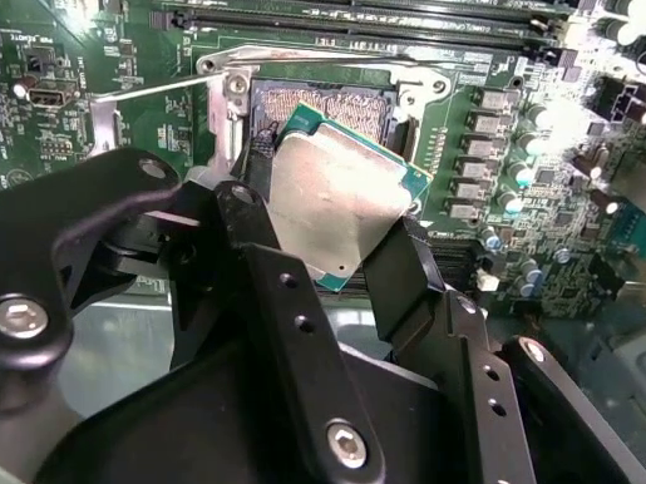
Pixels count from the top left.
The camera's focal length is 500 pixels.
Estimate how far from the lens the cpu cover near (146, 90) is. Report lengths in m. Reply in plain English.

Close to 0.195 metres.

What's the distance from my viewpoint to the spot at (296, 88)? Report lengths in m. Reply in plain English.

The camera is 0.197 metres from the spot at (296, 88).

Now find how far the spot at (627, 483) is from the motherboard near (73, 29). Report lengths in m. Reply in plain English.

Around 0.215 metres.

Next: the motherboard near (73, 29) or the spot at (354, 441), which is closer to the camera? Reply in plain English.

The spot at (354, 441) is closer to the camera.

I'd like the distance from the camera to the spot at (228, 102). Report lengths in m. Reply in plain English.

0.198 metres from the camera.

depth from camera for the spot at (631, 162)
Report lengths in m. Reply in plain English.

Maybe 0.222 metres.

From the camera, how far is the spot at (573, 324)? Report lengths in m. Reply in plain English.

I'd say 0.277 metres.

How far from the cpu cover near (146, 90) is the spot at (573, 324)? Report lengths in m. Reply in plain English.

The distance is about 0.246 metres.

